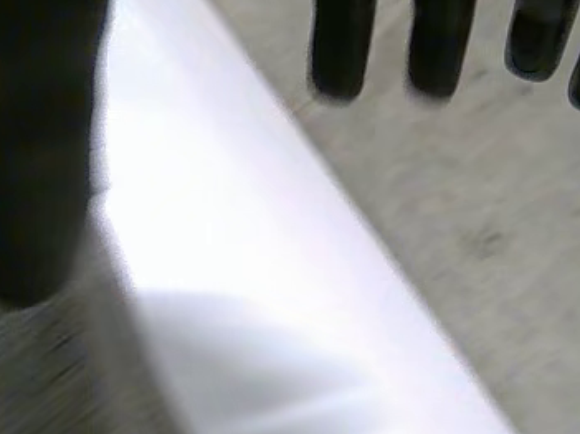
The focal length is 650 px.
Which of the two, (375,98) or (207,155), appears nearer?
(207,155)

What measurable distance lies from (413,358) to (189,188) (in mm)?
191

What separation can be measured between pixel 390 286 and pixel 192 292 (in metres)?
0.21

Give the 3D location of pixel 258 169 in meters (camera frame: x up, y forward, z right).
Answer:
(0.034, 0.473, -0.022)

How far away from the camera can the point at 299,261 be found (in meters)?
0.42

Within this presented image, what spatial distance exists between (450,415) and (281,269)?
0.497 ft

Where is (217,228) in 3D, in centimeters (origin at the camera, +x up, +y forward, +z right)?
(-0.7, 37.9, -4.1)

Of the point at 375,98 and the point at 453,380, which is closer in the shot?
the point at 453,380

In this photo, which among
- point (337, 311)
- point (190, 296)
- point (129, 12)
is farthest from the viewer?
point (129, 12)

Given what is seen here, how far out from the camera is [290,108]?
612 mm

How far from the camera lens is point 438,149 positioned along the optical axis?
53.5 cm

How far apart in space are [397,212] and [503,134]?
107 mm

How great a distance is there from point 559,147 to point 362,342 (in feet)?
0.72

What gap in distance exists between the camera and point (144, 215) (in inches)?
13.51

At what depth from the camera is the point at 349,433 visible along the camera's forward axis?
0.34 metres

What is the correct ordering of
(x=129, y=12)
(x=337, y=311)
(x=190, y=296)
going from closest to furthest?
(x=190, y=296), (x=337, y=311), (x=129, y=12)

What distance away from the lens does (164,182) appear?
37.3 cm

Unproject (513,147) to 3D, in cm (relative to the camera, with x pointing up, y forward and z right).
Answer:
(5.5, 50.3, 17.5)

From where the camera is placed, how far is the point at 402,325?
1.527 ft

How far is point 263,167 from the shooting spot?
0.48 m

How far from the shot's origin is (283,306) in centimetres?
37.6

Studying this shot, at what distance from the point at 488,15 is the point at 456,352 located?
0.27 m
